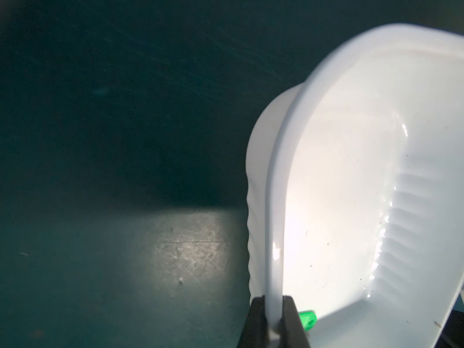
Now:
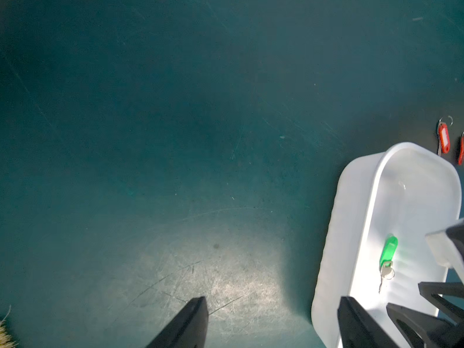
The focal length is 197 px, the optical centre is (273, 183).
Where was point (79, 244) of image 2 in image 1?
out of view
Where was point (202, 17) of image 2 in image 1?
out of view
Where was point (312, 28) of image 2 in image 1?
out of view
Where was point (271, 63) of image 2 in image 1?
out of view
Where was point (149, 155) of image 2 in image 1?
out of view
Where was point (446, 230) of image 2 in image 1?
moved
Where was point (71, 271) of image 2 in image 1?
out of view
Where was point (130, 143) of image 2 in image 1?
out of view
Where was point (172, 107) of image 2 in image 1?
out of view
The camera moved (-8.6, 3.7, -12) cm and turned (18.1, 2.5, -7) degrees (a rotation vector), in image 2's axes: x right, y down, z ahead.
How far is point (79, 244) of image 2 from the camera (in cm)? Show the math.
In image 1: out of view, so can't triangulate
Depth by eye ≈ 15.4 cm
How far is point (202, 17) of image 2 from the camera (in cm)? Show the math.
In image 1: out of view, so can't triangulate
Depth by eye ≈ 17.3 cm
